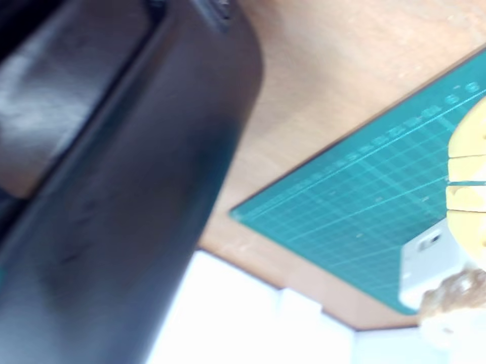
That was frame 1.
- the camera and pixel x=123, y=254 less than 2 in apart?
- no
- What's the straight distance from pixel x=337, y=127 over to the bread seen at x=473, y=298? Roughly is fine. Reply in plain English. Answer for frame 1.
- I get 6 in.
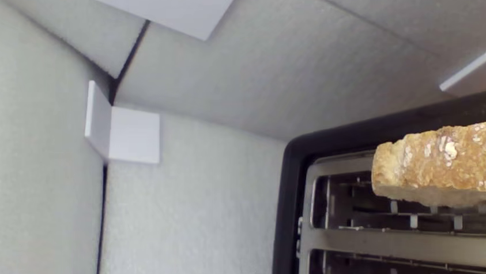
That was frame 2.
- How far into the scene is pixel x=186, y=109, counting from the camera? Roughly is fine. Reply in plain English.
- Looks like 26 in.
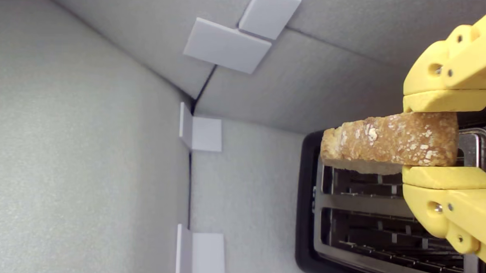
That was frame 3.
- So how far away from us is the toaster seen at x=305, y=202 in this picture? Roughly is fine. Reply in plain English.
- The depth is 21 in.
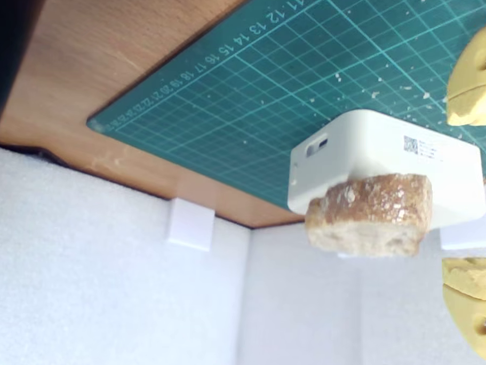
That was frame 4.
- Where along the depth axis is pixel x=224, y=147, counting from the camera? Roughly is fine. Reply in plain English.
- Roughly 16 in.
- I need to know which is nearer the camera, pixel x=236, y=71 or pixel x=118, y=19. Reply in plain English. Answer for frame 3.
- That's pixel x=118, y=19.
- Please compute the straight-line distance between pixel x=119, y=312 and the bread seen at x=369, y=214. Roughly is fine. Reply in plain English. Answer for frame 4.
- Roughly 15 in.
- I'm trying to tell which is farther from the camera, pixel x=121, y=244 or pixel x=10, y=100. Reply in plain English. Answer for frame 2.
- Pixel x=121, y=244 is further.
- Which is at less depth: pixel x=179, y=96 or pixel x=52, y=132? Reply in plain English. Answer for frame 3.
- Pixel x=52, y=132 is closest.
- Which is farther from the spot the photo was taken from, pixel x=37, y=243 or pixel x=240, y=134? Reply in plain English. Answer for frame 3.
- Pixel x=240, y=134, it's more distant.
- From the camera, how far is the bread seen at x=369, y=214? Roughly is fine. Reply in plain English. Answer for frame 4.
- 10 in.
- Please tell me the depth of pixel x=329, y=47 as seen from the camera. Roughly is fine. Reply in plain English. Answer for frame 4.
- The depth is 10 in.
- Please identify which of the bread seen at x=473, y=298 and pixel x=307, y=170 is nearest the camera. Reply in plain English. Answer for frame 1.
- The closer one is the bread seen at x=473, y=298.
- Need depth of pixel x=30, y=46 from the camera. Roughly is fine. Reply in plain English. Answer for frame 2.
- About 19 in.
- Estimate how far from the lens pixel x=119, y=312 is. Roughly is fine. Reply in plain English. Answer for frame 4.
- Its depth is about 20 in.
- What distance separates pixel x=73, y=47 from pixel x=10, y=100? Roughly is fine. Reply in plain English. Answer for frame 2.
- 6 in
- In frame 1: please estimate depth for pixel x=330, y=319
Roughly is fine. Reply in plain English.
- Around 25 in.
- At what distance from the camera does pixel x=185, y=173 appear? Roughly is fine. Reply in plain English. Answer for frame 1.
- 6 in from the camera.
